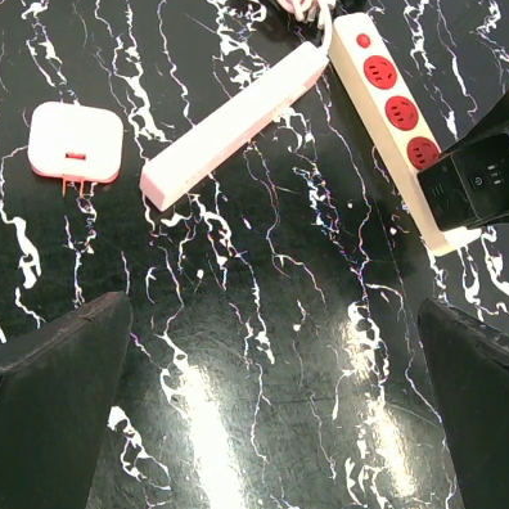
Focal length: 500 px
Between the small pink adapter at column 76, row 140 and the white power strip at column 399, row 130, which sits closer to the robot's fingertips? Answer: small pink adapter
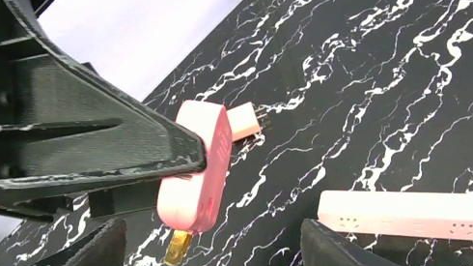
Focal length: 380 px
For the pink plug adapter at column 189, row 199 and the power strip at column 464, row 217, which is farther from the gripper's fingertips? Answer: power strip
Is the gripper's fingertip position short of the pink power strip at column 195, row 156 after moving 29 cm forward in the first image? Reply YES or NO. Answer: NO.
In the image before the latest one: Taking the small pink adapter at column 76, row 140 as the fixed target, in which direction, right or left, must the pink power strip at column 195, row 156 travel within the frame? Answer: left
